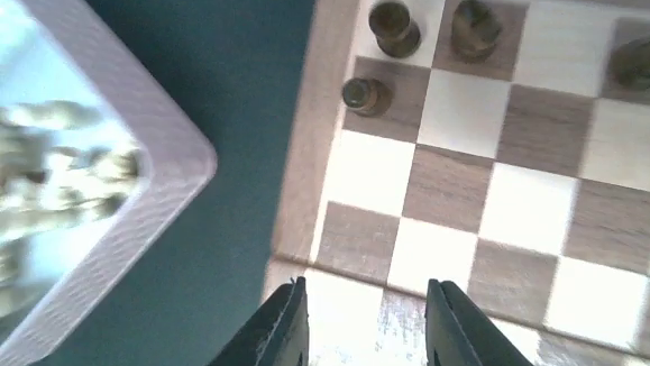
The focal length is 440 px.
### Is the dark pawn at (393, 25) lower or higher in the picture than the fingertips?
Higher.

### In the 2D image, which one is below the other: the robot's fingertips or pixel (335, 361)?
Pixel (335, 361).

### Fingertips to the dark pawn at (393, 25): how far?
Approximately 9.0 centimetres.

